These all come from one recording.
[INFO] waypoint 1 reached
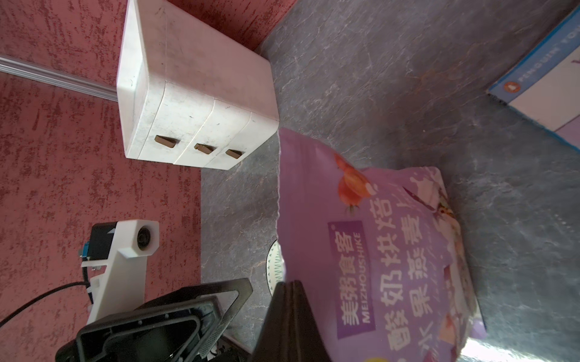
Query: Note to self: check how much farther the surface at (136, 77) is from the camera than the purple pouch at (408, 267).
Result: about 0.357 metres
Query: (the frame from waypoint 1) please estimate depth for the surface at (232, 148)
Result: about 0.501 metres
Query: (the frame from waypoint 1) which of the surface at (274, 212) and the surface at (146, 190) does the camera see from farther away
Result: the surface at (146, 190)
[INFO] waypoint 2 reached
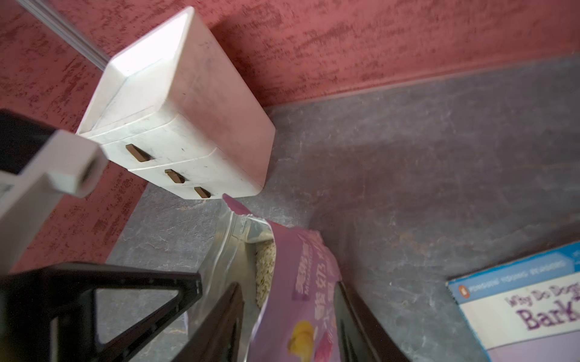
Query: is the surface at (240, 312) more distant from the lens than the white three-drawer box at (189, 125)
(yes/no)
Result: no
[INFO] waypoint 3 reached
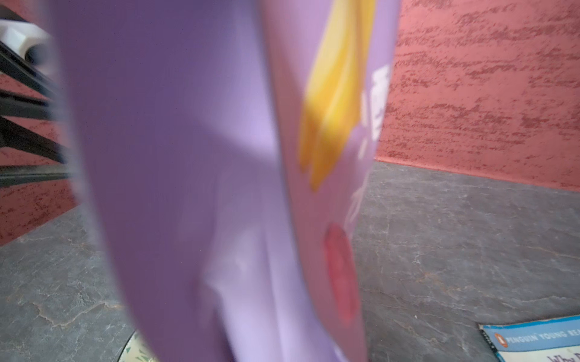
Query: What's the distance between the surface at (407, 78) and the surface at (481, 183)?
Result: about 0.267 metres
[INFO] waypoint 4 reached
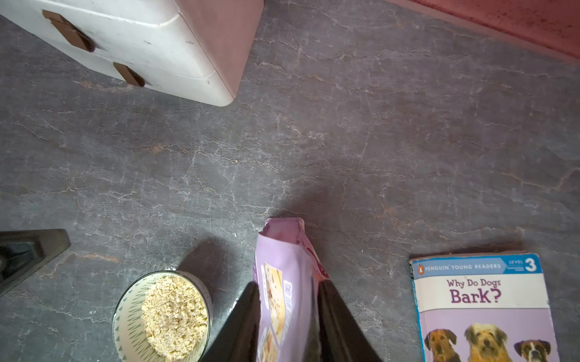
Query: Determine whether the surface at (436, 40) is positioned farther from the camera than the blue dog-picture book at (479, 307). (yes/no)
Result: yes
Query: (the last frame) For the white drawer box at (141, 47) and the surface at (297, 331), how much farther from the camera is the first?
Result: about 0.132 metres
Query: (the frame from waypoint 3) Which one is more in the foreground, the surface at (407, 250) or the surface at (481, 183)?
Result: the surface at (407, 250)
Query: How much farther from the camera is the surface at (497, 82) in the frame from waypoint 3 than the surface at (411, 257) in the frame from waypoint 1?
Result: 0.265 metres
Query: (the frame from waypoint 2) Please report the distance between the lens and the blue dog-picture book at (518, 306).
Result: about 0.218 metres
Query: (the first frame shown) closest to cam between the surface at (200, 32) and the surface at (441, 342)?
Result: the surface at (441, 342)
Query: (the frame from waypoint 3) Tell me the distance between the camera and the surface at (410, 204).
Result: about 0.410 metres
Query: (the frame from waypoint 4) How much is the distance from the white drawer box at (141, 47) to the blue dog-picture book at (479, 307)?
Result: about 0.497 metres
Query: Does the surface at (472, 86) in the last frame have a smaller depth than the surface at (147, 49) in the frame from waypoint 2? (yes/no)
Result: yes
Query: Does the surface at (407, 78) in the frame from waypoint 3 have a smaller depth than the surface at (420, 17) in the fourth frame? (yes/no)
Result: no
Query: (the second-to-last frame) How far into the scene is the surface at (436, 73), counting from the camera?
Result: about 0.434 metres
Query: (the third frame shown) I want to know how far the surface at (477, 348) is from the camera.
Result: about 0.223 metres
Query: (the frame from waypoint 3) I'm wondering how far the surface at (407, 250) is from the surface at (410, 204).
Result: about 0.114 metres
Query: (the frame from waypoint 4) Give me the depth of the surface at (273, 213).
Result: about 0.303 metres
